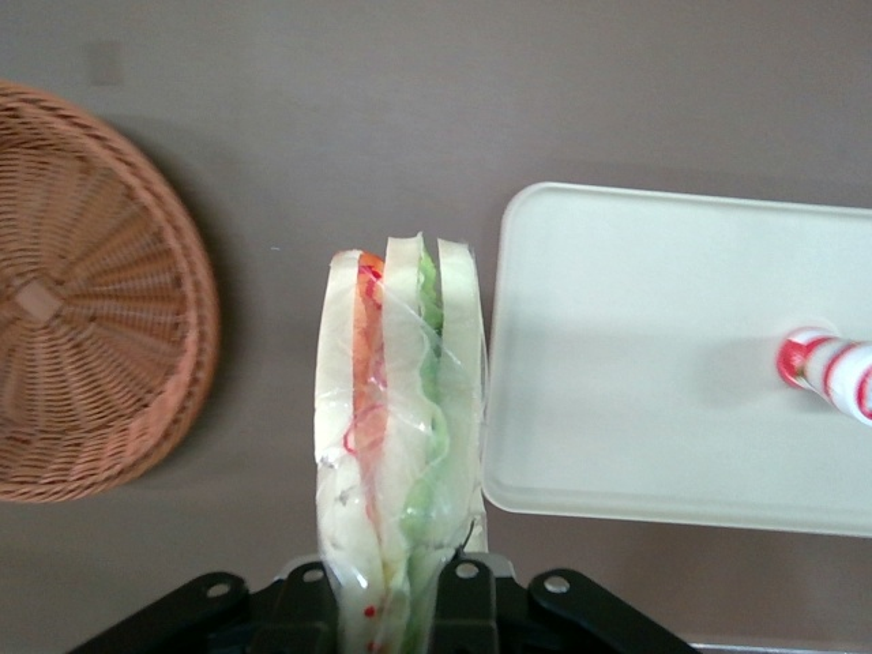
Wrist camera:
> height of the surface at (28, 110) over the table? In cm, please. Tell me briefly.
It's 5.7cm up.
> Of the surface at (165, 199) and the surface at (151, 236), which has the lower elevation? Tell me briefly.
It's the surface at (151, 236).
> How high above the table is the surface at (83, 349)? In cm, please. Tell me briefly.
It's 1.6cm up.
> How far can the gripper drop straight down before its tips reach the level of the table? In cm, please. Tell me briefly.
The drop is 25.9cm.
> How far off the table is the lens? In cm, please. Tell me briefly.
It's 40.8cm up.
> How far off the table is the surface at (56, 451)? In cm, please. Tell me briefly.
Its height is 2.7cm.
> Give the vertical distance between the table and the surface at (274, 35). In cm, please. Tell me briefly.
Its height is 0.0cm.
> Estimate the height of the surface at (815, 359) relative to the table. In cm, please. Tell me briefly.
Its height is 4.1cm.
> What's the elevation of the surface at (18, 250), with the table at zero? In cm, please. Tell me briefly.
It's 1.6cm up.
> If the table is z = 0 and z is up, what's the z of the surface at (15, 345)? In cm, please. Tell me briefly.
Its height is 1.6cm.
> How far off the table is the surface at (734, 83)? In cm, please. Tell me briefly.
Its height is 0.0cm.
